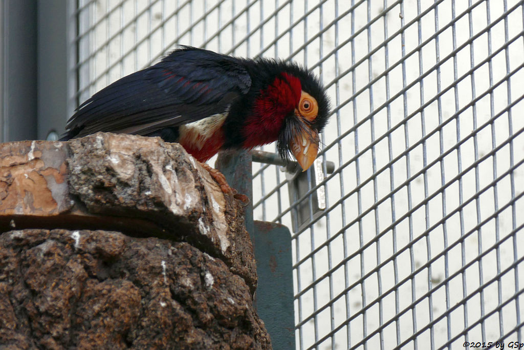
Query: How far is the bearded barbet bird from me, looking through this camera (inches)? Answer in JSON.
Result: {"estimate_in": 29.6}
